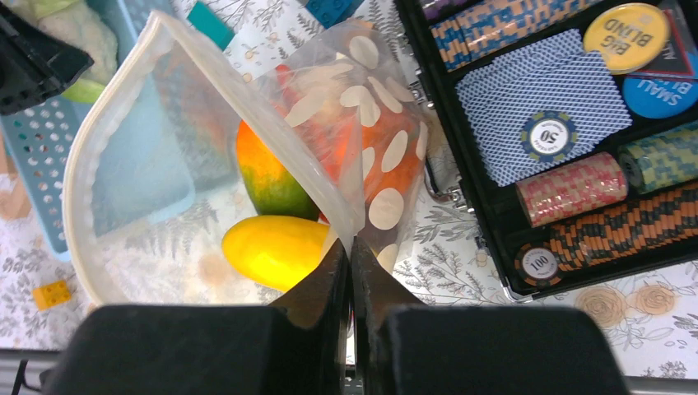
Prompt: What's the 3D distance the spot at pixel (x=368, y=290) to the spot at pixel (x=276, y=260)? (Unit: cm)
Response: 14.6

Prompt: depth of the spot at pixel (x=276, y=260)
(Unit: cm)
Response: 22.6

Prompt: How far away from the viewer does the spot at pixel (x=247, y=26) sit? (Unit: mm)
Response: 372

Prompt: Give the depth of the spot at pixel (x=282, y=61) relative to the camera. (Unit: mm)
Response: 364

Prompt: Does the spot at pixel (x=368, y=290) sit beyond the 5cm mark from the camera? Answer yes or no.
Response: yes

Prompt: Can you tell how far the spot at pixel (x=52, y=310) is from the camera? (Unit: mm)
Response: 525

